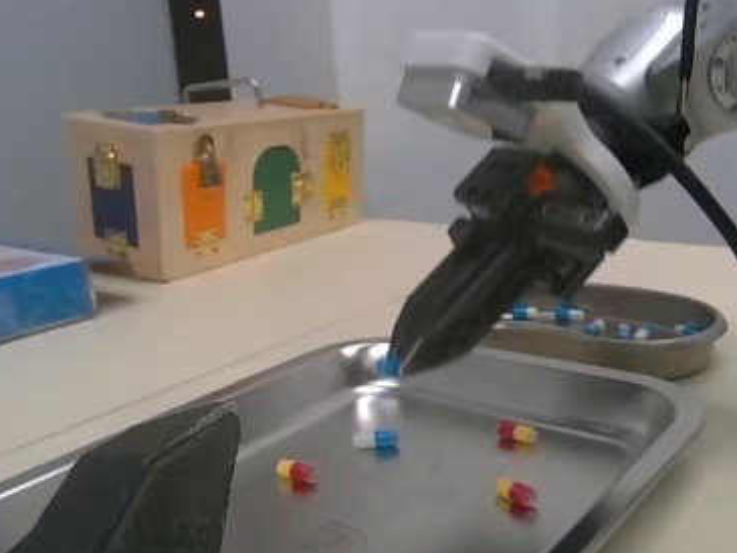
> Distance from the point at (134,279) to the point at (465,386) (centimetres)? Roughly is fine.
approx. 40 cm
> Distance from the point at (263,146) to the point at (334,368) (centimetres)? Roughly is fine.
approx. 38 cm
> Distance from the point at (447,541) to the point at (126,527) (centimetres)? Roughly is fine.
approx. 23 cm
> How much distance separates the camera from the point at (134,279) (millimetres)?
approx. 706 mm
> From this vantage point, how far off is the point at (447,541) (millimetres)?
approx. 282 mm
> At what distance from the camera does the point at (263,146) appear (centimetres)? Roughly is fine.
approx. 75 cm
